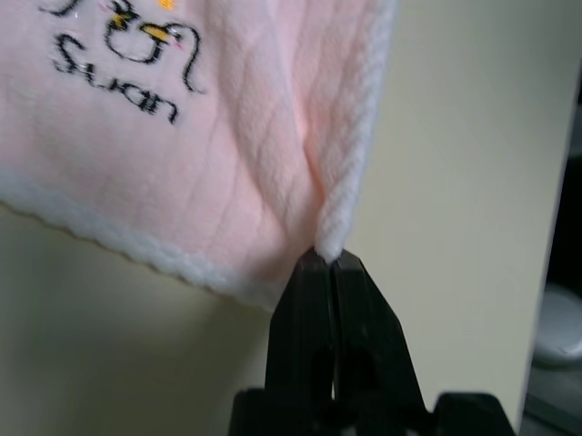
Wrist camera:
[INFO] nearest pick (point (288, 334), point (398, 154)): point (288, 334)
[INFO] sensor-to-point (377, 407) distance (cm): 8.9
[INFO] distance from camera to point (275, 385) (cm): 9.7
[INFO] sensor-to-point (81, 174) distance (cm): 14.9
